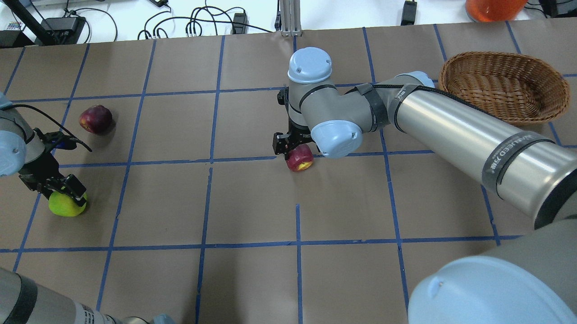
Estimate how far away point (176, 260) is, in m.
0.781
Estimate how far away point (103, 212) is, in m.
0.845
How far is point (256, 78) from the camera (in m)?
1.004
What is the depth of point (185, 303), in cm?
74.3
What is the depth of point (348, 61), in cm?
101.2
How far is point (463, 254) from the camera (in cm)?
75.3
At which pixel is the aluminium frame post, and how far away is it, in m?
(290, 10), 0.974 m
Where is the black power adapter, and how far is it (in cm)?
(409, 14), 115.6 cm
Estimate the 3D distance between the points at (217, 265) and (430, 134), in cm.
58.2
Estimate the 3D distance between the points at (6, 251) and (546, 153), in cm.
113.9
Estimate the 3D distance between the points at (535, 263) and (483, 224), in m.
0.670
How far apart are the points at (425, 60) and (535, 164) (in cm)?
78.5
